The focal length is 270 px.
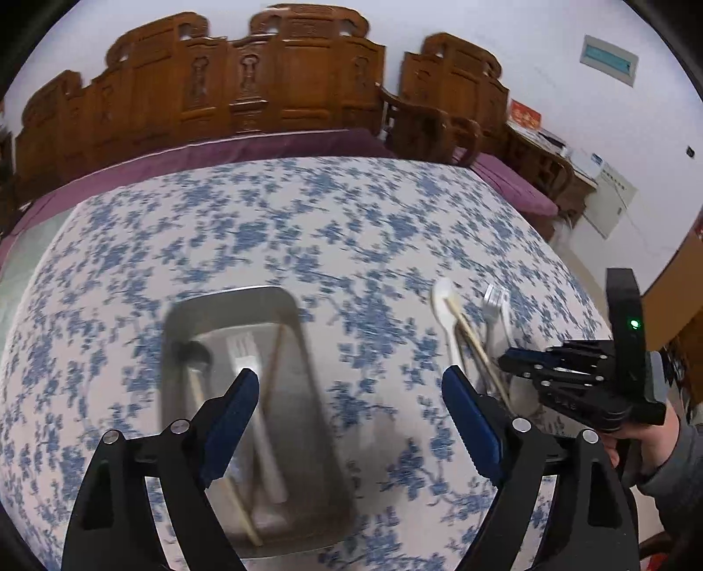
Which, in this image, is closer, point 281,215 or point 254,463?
point 254,463

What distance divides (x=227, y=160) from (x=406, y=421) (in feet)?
2.950

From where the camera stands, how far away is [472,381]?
25.4cm

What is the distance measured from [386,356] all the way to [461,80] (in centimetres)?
149.2

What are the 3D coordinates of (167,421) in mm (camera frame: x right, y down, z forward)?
(-136, 90, 151)

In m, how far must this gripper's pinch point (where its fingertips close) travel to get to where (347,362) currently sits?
0.125

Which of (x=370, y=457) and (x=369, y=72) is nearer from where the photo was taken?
(x=370, y=457)

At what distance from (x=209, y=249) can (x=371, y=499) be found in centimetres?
34.2

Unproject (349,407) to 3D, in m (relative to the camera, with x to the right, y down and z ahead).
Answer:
(-0.001, 0.096, 0.225)

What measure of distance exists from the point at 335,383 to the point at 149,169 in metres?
1.009

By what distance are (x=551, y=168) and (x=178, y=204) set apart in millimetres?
1516

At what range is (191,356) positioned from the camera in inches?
8.73

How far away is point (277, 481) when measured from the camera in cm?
17.2

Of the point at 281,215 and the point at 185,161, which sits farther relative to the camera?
the point at 185,161

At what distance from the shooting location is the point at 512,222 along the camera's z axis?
50.5 cm

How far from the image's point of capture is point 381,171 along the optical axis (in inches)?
21.23

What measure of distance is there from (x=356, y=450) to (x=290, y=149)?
3.049 ft

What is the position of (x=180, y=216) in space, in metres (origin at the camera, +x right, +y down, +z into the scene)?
(-0.276, -0.133, 0.360)

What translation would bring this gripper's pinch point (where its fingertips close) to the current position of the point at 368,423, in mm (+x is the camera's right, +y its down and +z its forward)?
(15, 74, 87)

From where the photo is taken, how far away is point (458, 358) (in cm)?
26.9

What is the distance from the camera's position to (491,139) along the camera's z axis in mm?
1212

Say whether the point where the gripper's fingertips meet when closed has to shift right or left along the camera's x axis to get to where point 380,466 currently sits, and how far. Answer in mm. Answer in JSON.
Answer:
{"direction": "right", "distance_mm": 25}

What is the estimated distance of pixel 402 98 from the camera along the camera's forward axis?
40.49 inches

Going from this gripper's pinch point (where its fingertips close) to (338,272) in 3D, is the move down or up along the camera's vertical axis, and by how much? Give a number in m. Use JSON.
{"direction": "up", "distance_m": 0.067}

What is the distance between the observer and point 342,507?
16.7 centimetres

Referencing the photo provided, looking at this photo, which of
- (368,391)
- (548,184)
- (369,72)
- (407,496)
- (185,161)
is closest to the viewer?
(407,496)

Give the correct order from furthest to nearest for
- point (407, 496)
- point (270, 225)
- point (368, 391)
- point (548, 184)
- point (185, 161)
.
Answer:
point (548, 184) > point (185, 161) > point (270, 225) > point (368, 391) > point (407, 496)
